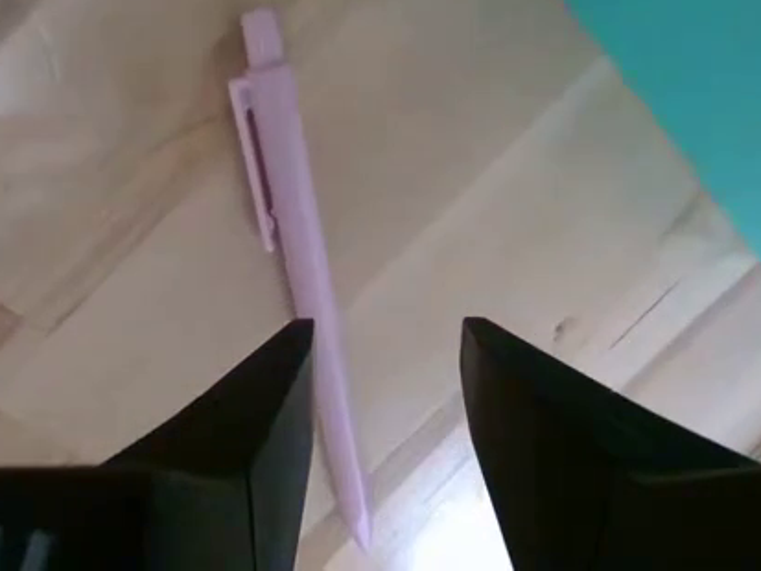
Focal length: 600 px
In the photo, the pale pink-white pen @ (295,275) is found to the left of the gripper.
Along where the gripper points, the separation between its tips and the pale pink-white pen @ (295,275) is 36 mm.
